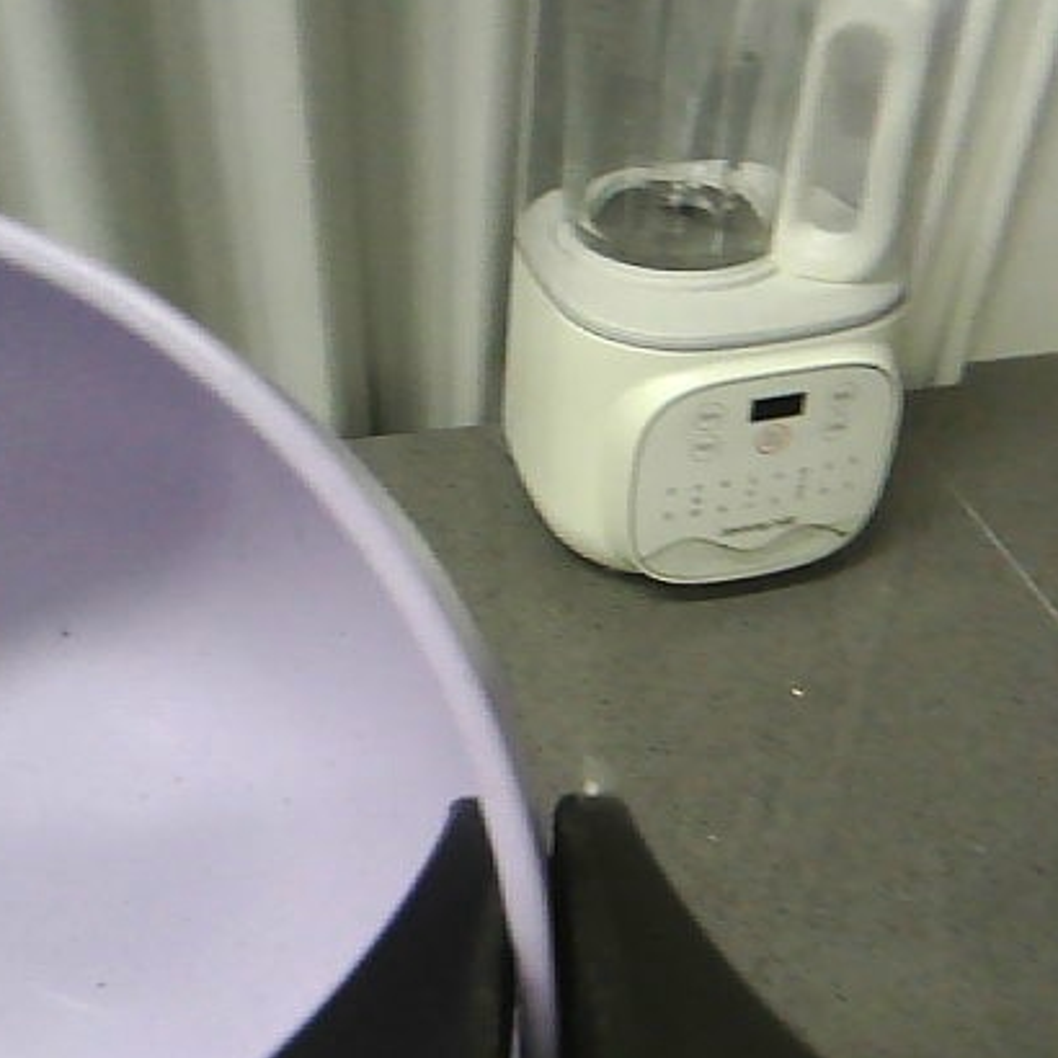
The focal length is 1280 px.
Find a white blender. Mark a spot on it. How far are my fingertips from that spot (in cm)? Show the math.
Where the fingertips would meet: pixel (542, 890), depth ≈ 12.0 cm
White blender: pixel (705, 403), depth ≈ 65.2 cm
Ahead = object depth - fingertip depth = 65.2 - 12.0 = 53.2 cm
Right of the fingertips ≈ 8.4 cm
Down from the fingertips ≈ -11.6 cm
Straight-line distance = √(ahead² + right² + down²) = √(53.2² + 8.4² + (-11.6)²) = 55.1 cm
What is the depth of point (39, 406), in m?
0.14
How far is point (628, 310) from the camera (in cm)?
67.3
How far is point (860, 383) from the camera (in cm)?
67.7
